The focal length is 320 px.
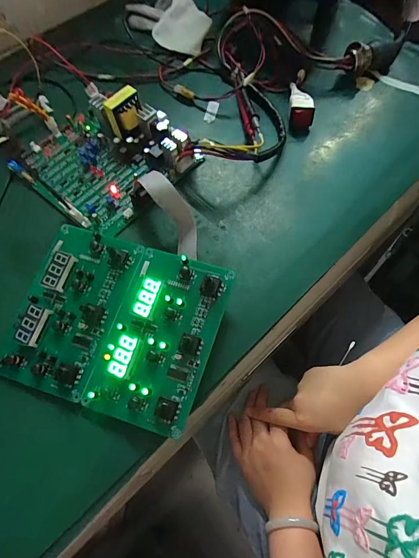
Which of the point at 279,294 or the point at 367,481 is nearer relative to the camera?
the point at 367,481

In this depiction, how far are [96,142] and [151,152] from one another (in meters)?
0.080

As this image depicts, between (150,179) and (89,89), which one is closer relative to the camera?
(150,179)

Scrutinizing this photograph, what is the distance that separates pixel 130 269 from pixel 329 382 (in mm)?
258

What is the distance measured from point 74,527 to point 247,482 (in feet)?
0.663

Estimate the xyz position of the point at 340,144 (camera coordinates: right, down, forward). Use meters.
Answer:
(0.179, -0.181, 0.443)

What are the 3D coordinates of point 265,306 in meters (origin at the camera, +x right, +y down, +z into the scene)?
(0.064, 0.033, 0.360)

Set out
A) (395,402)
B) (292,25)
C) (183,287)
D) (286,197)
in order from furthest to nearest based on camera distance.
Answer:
(292,25), (286,197), (183,287), (395,402)

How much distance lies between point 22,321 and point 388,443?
0.344 m

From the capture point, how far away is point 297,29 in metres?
0.555

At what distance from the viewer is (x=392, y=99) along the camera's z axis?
462 mm

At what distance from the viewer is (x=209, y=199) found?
41.8cm

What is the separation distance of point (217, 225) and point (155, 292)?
0.415ft

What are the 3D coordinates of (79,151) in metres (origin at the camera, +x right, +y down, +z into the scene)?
(-0.164, -0.161, 0.449)

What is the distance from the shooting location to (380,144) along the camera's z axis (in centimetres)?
44.1

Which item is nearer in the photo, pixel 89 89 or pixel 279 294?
pixel 279 294

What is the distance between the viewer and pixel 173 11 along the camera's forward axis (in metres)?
0.548

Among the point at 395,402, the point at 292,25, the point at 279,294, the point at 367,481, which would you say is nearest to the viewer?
the point at 367,481

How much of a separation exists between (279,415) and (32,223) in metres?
0.386

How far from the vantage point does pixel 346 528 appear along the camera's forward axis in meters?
0.207

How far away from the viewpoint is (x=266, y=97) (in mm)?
482

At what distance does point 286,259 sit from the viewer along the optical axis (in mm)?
386

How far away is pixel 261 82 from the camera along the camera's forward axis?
49.1cm
